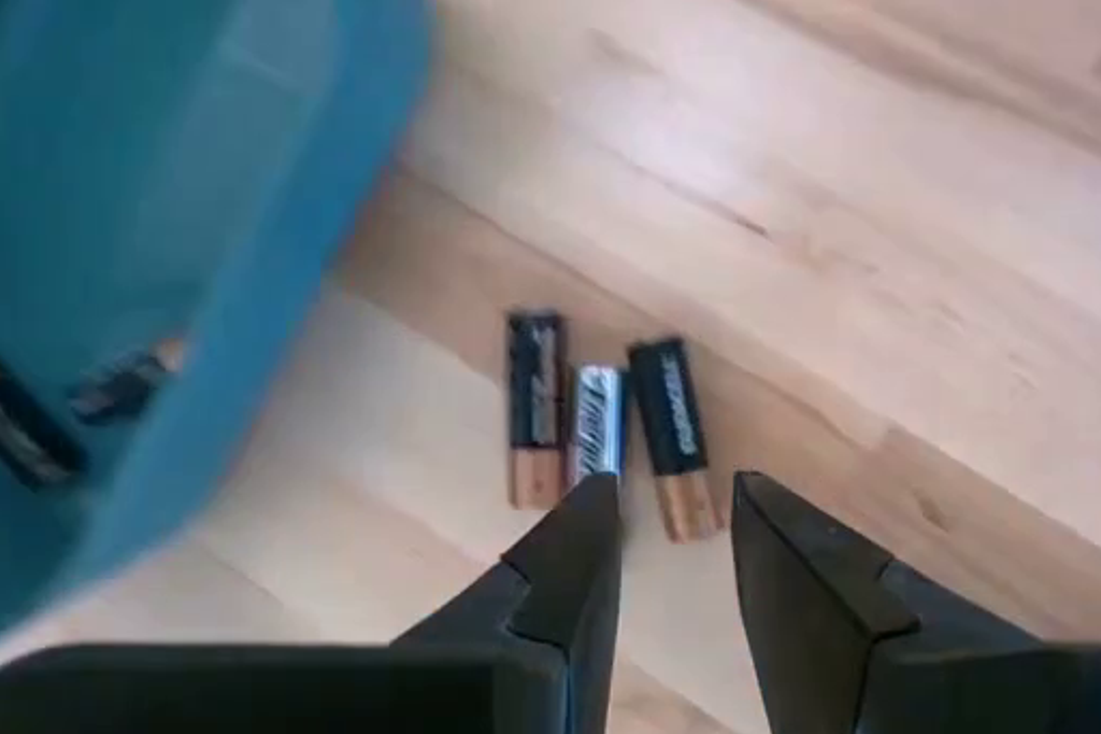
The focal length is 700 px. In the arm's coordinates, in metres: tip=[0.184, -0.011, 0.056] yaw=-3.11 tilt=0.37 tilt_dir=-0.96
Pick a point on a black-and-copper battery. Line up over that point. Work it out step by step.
Black-and-copper battery: at (661, 369)
Where the gripper would land: (701, 453)
Gap right in the picture ≈ -0.009 m
Gap up in the picture ≈ 0.020 m
Picture right, in the arm's axes = (cos(yaw), sin(yaw)) = (cos(-3.11), sin(-3.11)) = (-1.000, -0.032)
Picture up, in the arm's axes = (-sin(yaw), cos(yaw)) = (0.032, -1.000)
Move = gap right × picture right + gap up × picture up = -0.009 × (-1.000, -0.032) + 0.020 × (0.032, -1.000) = (0.010, -0.020) m
New position = tip + move = (0.184, -0.011) + (0.010, -0.020) = (0.194, -0.031) m
Distance to move = √(0.010² + (-0.020)²) = 0.022 m
Lined up before the move (within 0.02 m)? 0.022 ≥ 0.02, so no
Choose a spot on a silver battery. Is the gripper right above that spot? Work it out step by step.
Silver battery: at (598, 382)
Where the gripper would land: (701, 453)
Gap right in the picture ≈ -0.024 m
Gap up in the picture ≈ 0.017 m
Picture right, in the arm's axes = (cos(yaw), sin(yaw)) = (cos(-3.11), sin(-3.11)) = (-1.000, -0.032)
Picture up, in the arm's axes = (-sin(yaw), cos(yaw)) = (0.032, -1.000)
Move = gap right × picture right + gap up × picture up = -0.024 × (-1.000, -0.032) + 0.017 × (0.032, -1.000) = (0.025, -0.016) m
New position = tip + move = (0.184, -0.011) + (0.025, -0.016) = (0.209, -0.027) m
Distance to move = √(0.025² + (-0.016)²) = 0.030 m
Lined up (within 0.02 m)? 0.030 ≥ 0.02, so no
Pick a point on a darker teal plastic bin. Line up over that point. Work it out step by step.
Darker teal plastic bin: at (153, 132)
Where the gripper would land: (701, 453)
Gap right in the picture ≈ -0.150 m
Gap up in the picture ≈ 0.085 m
Picture right, in the arm's axes = (cos(yaw), sin(yaw)) = (cos(-3.11), sin(-3.11)) = (-1.000, -0.032)
Picture up, in the arm's axes = (-sin(yaw), cos(yaw)) = (0.032, -1.000)
Move = gap right × picture right + gap up × picture up = -0.150 × (-1.000, -0.032) + 0.085 × (0.032, -1.000) = (0.153, -0.080) m
New position = tip + move = (0.184, -0.011) + (0.153, -0.080) = (0.337, -0.091) m
Distance to move = √(0.153² + (-0.080)²) = 0.173 m
Lined up before the move (within 0.02 m)? 0.173 ≥ 0.02, so no
